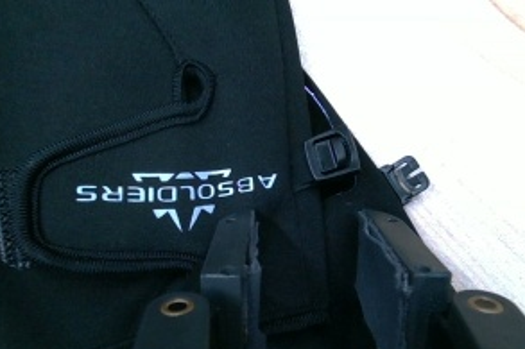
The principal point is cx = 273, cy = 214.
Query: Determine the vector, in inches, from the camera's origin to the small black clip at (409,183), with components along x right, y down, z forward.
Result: 1.6, -0.4, 4.6
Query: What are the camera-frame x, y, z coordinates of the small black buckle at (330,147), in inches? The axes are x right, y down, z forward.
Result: 0.5, -0.6, 3.8
